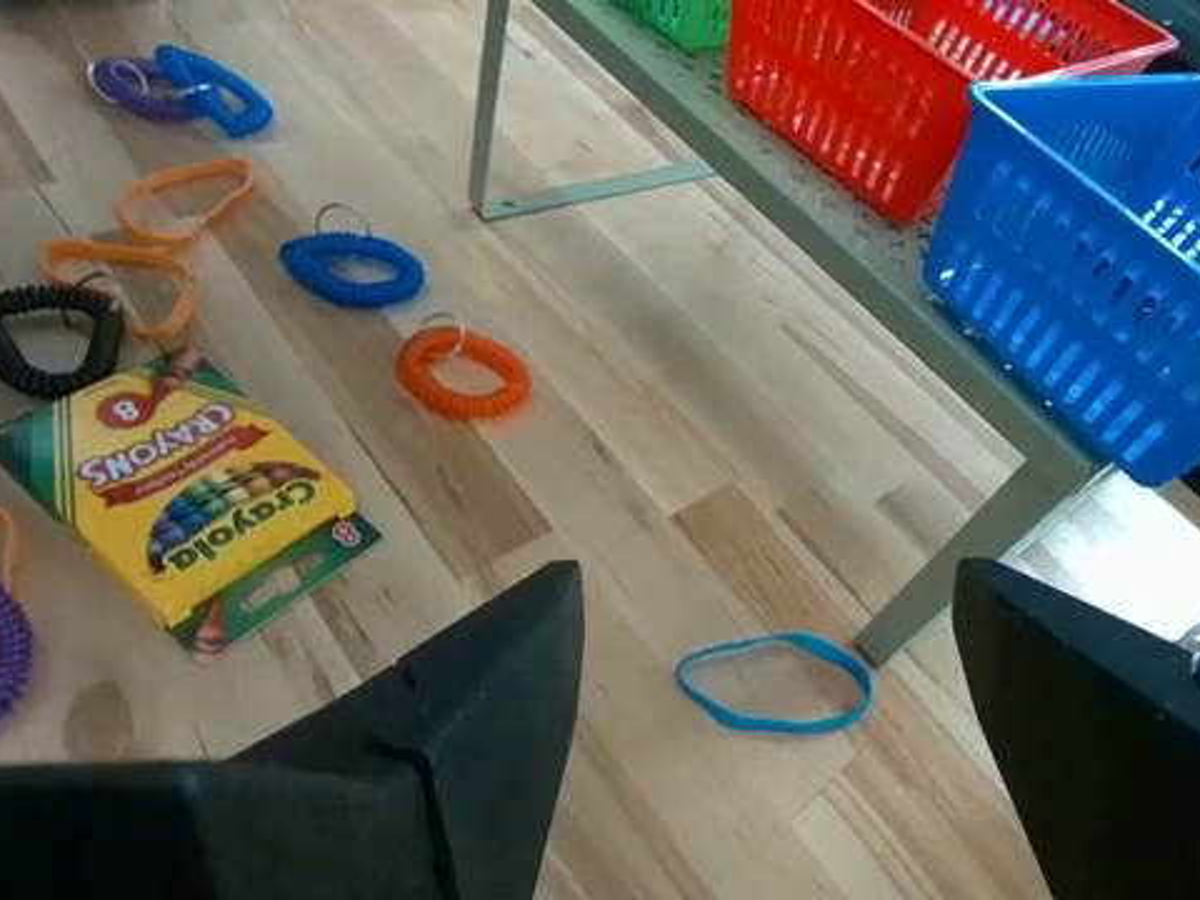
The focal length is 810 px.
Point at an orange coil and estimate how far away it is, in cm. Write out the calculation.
Pixel: (433, 341)
Opposite edges: (401, 355), (527, 397)
Size in pixels = √((527 - 401)² + (397 - 355)²) = 133 px
Real size ≈ 5.7 cm
Depth = focal length · real size / size in pixels = 810 · 5.7 / 133 = 34.7 cm
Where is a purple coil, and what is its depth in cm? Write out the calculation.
Pixel: (123, 88)
Opposite edges: (98, 63), (197, 116)
Size in pixels = √((197 - 98)² + (116 - 63)²) = 112 px
Real size ≈ 5.5 cm
Depth = focal length · real size / size in pixels = 810 · 5.5 / 112 = 39.8 cm
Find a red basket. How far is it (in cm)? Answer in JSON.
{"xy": [851, 71], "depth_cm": 25.5}
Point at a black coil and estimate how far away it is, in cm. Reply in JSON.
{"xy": [33, 298], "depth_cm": 31.4}
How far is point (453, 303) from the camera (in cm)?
38.9
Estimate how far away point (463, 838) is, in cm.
6.4
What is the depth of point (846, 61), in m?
0.25
